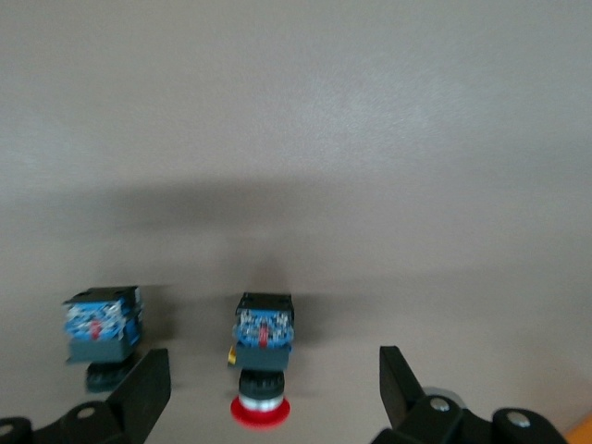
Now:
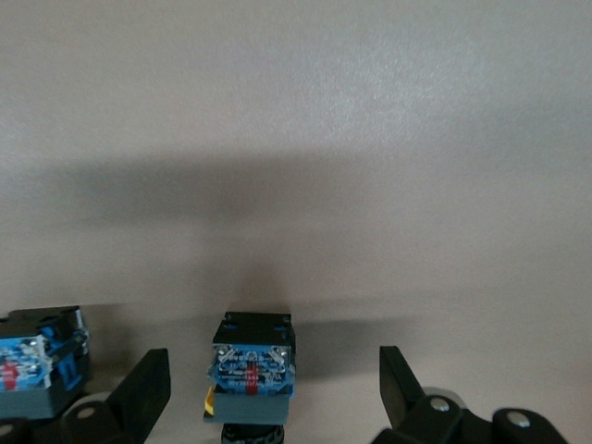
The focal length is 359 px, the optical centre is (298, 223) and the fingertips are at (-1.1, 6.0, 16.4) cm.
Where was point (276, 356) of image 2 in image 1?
[281, 319]
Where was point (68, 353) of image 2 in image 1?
[132, 318]
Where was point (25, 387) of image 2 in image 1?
[105, 338]
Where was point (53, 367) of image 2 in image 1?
[124, 325]
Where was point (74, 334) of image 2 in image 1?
[134, 305]
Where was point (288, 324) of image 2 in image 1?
[289, 300]
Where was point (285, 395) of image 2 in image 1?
[286, 349]
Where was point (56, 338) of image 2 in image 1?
[126, 305]
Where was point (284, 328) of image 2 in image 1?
[286, 302]
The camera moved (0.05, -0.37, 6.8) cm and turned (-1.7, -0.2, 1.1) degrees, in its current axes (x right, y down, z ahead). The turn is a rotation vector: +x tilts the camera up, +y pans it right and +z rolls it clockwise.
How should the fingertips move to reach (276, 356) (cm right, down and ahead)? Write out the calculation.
Match in image 1: (281, 319)
Lens distortion: small
Without the rotation = (281, 319) rotated by (1.7, 0.2, -1.1) degrees = (284, 308)
Shift in y = 308 - 356 = -48 px
Pixels from centre = 308 - 223 = 85 px
Depth = (focal length × move down - pixels from centre × move ahead) / shift = (359 × (-0.37) - 85 × 6.8) / (-48) = (-132.83 - 578) / (-48) = -710.83 / (-48) = 14.8 cm
Right of the camera = (x - centre x) × depth / focal length = (276 - 298) × 14.8 / 359 = -0.9 cm
Down from the camera = (y - centre y) × depth / focal length = (356 - 223) × 14.8 / 359 = 5.5 cm
From the fingertips = (right, down, depth) - fingertips = (-0.9, 5.5, 14.8) - (-1.1, 6.0, 16.4) = (0.2, -0.5, -1.6) cm
Between the fingers? yes
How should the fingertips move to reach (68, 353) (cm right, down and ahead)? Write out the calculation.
Match in image 1: (132, 318)
Lens distortion: small
Without the rotation = (132, 318) rotated by (1.7, 0.2, -1.1) degrees = (136, 310)
Shift in x = 136 - 68 = 68 px
Pixels from centre = 136 - 298 = -162 px
Depth = (focal length × move right - pixels from centre × move ahead) / shift = (359 × 0.05 - (-162) × 6.8) / 68 = (17.95 - (-1101.6)) / 68 = 1119.55 / 68 = 16.5 cm
Right of the camera ≈ -10.7 cm
Down from the camera ≈ 6.1 cm
From the fingertips = (right, down, depth) - fingertips = (-10.7, 6.1, 16.5) - (-1.1, 6.0, 16.4) = (-9.6, 0.1, 0.1) cm
Between the fingers? no
